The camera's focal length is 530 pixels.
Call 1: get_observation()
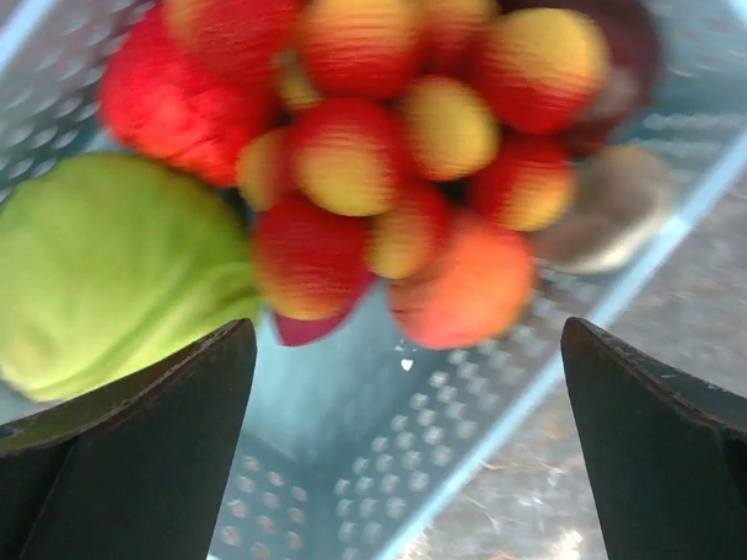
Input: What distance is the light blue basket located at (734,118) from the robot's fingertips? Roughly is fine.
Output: 161 mm
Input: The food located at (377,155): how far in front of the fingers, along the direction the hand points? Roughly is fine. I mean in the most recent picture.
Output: 45 mm
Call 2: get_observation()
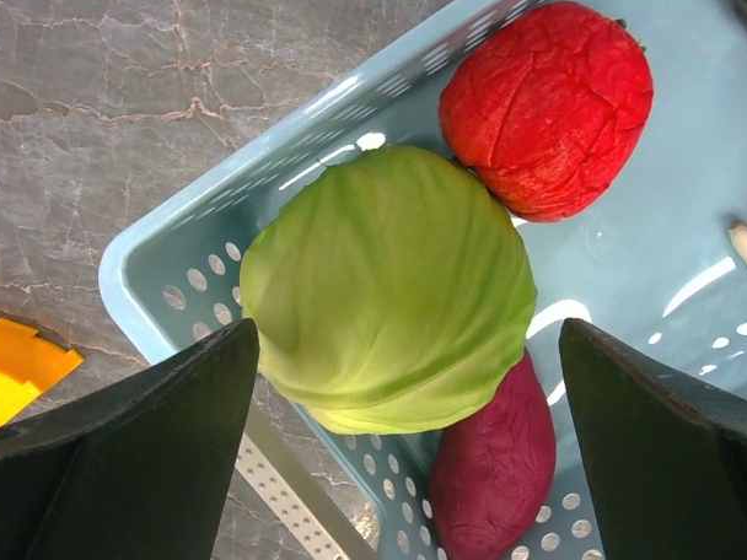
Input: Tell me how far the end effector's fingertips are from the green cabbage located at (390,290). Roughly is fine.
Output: 14 mm
